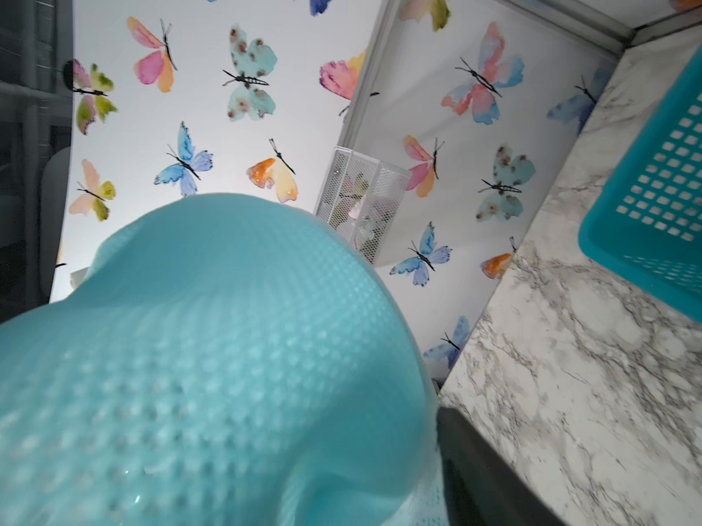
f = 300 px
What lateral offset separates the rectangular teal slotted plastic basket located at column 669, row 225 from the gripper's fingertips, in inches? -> Right: 13.5 inches
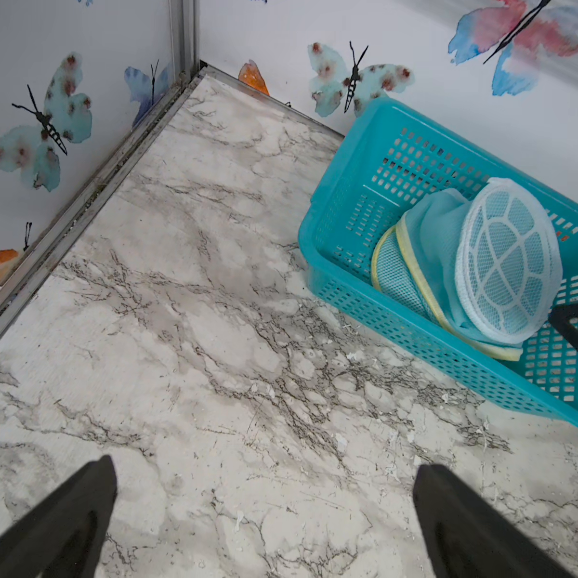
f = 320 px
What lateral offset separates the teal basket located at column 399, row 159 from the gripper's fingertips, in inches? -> Right: 7.2 inches
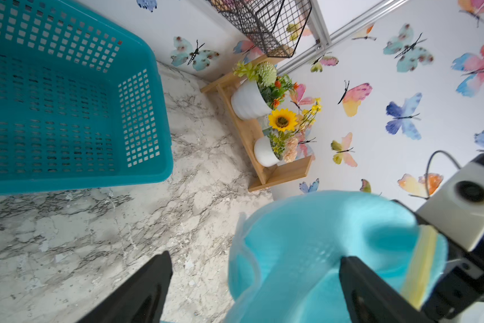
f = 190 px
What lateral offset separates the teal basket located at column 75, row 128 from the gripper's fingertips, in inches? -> Left: 12.0 inches
